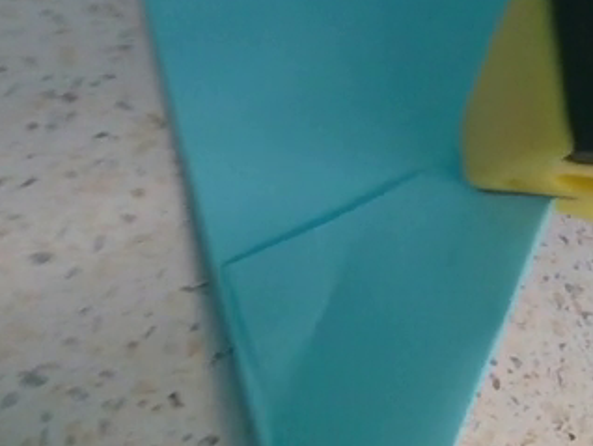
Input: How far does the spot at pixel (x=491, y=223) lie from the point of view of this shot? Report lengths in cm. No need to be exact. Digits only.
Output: 15
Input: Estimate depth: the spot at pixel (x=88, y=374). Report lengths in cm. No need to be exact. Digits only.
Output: 15
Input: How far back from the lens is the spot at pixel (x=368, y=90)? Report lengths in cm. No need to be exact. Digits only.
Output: 19
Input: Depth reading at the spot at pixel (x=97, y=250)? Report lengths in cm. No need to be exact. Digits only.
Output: 17
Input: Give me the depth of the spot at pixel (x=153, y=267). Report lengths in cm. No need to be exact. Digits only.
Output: 17
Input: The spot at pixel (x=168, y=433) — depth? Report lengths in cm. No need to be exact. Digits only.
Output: 16
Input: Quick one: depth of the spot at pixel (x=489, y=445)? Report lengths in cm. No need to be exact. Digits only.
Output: 18
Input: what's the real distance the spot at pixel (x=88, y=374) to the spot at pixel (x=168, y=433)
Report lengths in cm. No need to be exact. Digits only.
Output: 2
